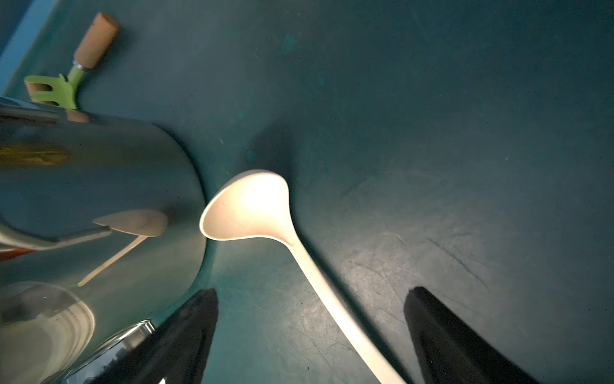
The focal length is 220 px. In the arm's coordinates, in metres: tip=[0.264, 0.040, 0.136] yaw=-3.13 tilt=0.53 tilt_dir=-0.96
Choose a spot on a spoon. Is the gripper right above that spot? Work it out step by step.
Spoon: pixel (248, 210)
Going straight down, the gripper lands at: (347, 234)
Gap right in the image ≈ -0.091 m
Gap up in the image ≈ 0.024 m
Image right, in the arm's axes = (cos(yaw), sin(yaw)) = (cos(-3.13), sin(-3.13)) = (-1.000, -0.012)
Image up, in the arm's axes = (-sin(yaw), cos(yaw)) = (0.012, -1.000)
Move = gap right × image right + gap up × image up = -0.091 × (-1.000, -0.012) + 0.024 × (0.012, -1.000) = (0.091, -0.023) m
Goal = tip + move = (0.264, 0.040) + (0.091, -0.023) = (0.355, 0.017) m
Distance to move = √(0.091² + (-0.023)²) = 0.094 m
Lined up (within 0.02 m)? 0.094 ≥ 0.02, so no
